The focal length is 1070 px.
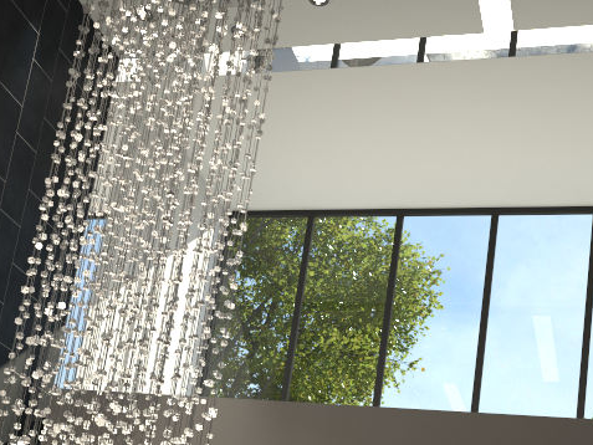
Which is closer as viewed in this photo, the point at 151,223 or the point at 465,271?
the point at 151,223

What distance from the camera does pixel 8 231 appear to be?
7.08m

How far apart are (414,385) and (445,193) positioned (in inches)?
69.7

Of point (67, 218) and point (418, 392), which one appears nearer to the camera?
point (67, 218)

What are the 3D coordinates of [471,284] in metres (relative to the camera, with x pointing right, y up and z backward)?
(1.58, -0.57, -9.95)

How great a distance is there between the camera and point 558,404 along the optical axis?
30.3ft

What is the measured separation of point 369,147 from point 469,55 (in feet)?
5.10

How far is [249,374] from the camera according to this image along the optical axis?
10.1 m

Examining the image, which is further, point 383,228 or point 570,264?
point 383,228

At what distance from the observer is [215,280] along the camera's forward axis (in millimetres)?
6103

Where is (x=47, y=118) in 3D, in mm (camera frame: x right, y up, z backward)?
(-1740, 717, -7630)

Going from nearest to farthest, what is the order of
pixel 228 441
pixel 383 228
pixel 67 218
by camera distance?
pixel 67 218, pixel 228 441, pixel 383 228

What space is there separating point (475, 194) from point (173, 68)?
397cm

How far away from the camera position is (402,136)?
9.27m

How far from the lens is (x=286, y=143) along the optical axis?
962 cm

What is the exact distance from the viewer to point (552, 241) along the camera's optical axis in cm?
992

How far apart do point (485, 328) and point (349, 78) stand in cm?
261

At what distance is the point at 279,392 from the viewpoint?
9953 mm

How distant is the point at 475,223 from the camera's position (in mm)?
10207

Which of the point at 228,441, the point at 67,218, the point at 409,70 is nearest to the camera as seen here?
the point at 67,218

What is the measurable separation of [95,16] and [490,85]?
2980mm

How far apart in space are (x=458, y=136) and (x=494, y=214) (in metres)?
1.27

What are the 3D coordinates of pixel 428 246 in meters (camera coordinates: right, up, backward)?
(1.21, -0.25, -10.22)
